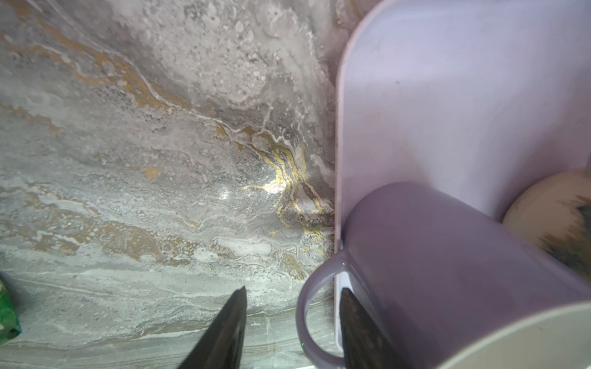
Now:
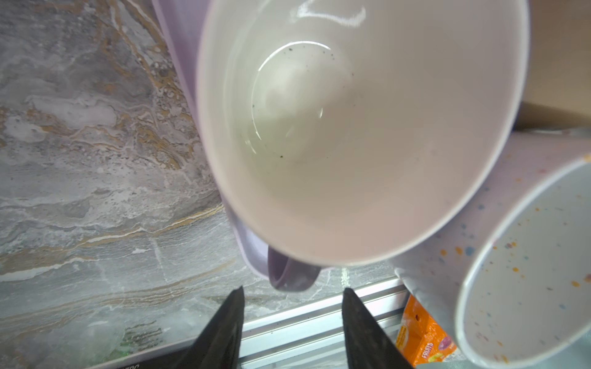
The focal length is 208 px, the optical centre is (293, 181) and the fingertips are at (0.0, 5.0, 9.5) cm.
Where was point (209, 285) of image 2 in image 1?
[296, 345]
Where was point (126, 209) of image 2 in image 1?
[256, 301]
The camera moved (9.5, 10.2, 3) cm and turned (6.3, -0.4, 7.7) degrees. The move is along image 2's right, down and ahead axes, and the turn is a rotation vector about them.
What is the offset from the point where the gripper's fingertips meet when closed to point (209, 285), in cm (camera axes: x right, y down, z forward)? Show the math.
In image 1: (296, 345)
Lens distortion: small
Without the rotation = (296, 345) rotated by (-6.3, 0.4, -7.7) degrees = (324, 384)
Parallax in x = 324 - 209 = 115 px
Pixels from centre = 324 - 293 = 31 px
Depth = (focal length * move right - pixels from centre * move ahead) / parallax = (208 * 9.5 - 31 * 3) / 115 = (1976 - 93) / 115 = 1883 / 115 = 16.4 cm
Right of the camera ~ -6.6 cm
Down from the camera ~ 7.7 cm
From the fingertips = (right, down, depth) - fingertips = (-6.6, 7.7, 16.4) - (0.0, 5.0, 9.5) = (-6.6, 2.7, 6.9) cm
Between the fingers? no
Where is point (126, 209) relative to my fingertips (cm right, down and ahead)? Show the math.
In image 1: (256, 301)
Lens distortion: small
Without the rotation = (256, 301) rotated by (-6.3, 0.4, -7.7) degrees = (274, 338)
Parallax in x = 274 - 126 = 148 px
Pixels from centre = 274 - 293 = -19 px
Depth = (focal length * move right - pixels from centre * move ahead) / parallax = (208 * 9.5 - (-19) * 3) / 148 = (1976 - (-57)) / 148 = 2033 / 148 = 13.7 cm
Right of the camera = (x - centre x) * depth / focal length = (126 - 293) * 13.7 / 208 = -11.0 cm
Down from the camera = (y - centre y) * depth / focal length = (209 - 181) * 13.7 / 208 = 1.8 cm
From the fingertips = (right, down, depth) - fingertips = (-11.0, 1.8, 13.7) - (0.0, 5.0, 9.5) = (-11.0, -3.2, 4.2) cm
Between the fingers? no
